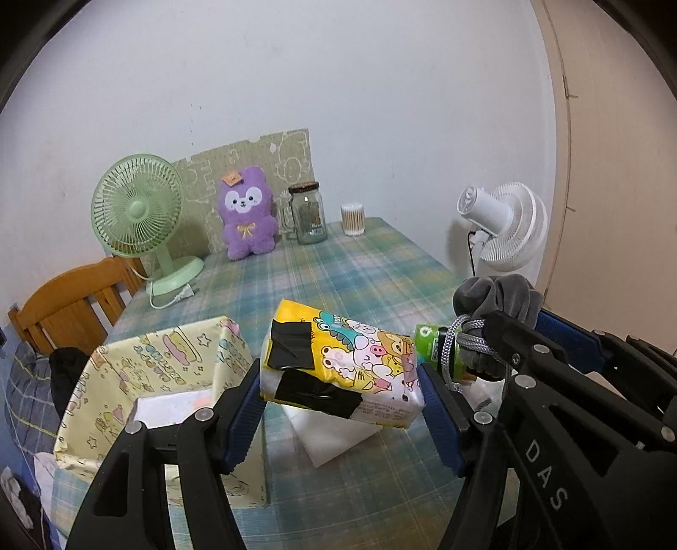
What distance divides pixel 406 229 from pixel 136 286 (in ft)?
2.795

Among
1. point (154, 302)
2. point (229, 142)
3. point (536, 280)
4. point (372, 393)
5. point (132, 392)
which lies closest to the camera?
point (372, 393)

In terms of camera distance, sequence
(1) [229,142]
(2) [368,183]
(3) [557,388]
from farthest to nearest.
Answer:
(2) [368,183]
(1) [229,142]
(3) [557,388]

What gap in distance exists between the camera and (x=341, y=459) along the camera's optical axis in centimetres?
19.9

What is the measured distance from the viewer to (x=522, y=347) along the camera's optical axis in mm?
85

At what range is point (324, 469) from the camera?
19.1 cm

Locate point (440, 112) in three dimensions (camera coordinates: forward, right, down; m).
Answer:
(0.607, 0.302, -0.559)

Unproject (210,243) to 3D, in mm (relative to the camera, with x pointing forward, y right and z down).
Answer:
(652, -365, -147)

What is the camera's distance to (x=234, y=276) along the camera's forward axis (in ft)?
1.706

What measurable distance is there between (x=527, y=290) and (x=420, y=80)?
772 mm

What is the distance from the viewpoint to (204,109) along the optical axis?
1.509ft

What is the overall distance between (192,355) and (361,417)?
20.7cm

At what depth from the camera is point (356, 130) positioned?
596mm

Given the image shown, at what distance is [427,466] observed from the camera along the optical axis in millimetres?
181

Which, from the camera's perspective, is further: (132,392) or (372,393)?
(132,392)

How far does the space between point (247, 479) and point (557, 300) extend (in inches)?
54.52

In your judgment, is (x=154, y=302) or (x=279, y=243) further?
(x=279, y=243)

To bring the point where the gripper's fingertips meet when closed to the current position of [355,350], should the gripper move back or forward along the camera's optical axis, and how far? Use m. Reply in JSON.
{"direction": "back", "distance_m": 0.018}

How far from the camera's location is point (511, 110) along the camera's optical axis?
0.627 metres

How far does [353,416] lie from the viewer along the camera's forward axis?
103 mm

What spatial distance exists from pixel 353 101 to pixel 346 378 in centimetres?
71.2

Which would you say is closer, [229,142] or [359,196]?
[229,142]

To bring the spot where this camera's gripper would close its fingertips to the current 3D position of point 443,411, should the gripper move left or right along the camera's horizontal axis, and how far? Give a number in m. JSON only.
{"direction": "right", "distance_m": 0.036}

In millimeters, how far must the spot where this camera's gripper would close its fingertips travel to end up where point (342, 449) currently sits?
124

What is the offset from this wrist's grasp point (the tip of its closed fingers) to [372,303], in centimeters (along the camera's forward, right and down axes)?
(25.5, 4.6, -2.4)

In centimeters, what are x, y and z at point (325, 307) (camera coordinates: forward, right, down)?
(39.1, -2.4, 1.7)

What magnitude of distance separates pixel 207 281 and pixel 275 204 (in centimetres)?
27.5
